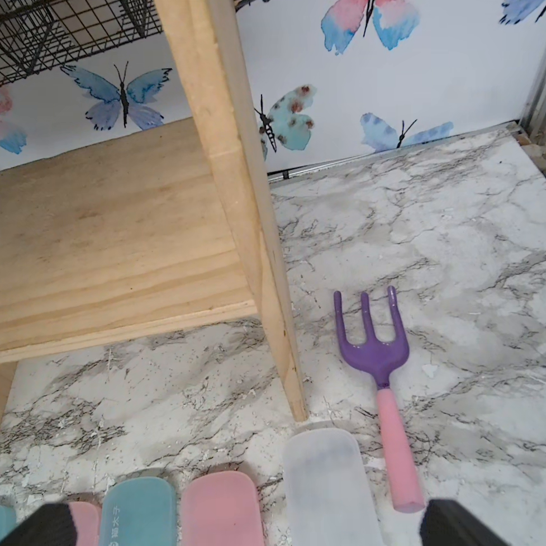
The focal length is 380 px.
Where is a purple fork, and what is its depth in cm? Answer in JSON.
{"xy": [374, 358], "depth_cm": 40.2}
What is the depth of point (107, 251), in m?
0.281
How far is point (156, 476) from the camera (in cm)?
40.1
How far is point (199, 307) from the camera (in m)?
0.235
